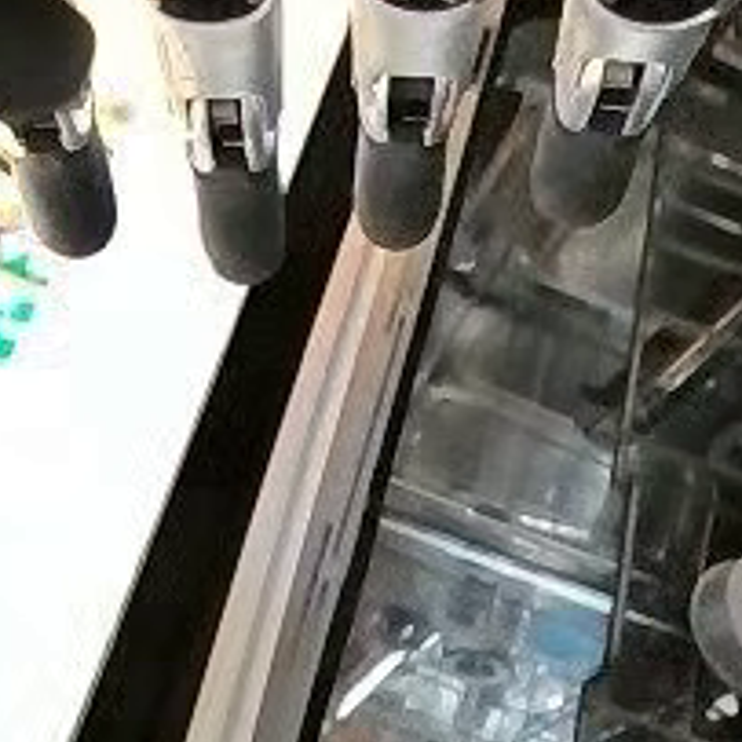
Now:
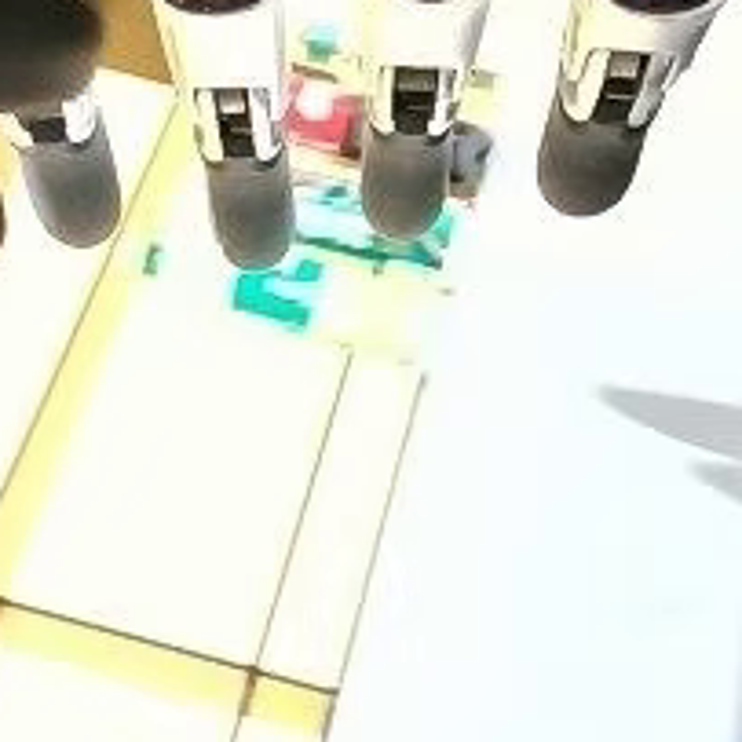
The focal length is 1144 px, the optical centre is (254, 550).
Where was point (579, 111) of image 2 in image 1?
on the gripper
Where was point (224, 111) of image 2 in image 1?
on the gripper
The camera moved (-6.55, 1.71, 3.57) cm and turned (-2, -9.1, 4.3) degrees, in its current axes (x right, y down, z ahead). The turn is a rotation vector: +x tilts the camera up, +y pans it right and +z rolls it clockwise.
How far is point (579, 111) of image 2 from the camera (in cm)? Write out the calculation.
In image 1: it moves with the camera, so can't triangulate
Depth by eye: about 13.8 cm
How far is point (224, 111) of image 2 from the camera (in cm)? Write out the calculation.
In image 1: it moves with the camera, so can't triangulate
Depth by eye: about 15.0 cm
